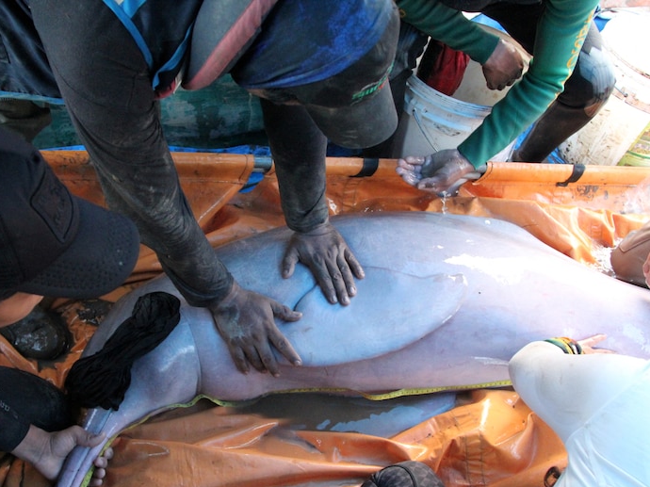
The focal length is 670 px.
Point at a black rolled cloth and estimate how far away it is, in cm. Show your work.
Location: (122, 352)
Edge pixels: (75, 404), (173, 296)
Size in pixels = sqrt((173 - 75)^2 + (404 - 296)^2) = 146 px
Real size: about 23.7 cm
Depth = focal length * real size / size in pixels = 670 * 23.7 / 146 = 108.8 cm
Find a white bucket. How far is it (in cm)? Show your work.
Location: (446, 113)
Edge pixels: (394, 147), (526, 54)
Size in pixels = sqrt((526 - 394)^2 + (147 - 54)^2) = 161 px
Real size: about 34.6 cm
Depth = focal length * real size / size in pixels = 670 * 34.6 / 161 = 144.0 cm
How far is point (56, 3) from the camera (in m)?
0.704
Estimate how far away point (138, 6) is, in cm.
69.1
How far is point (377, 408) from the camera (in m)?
1.215
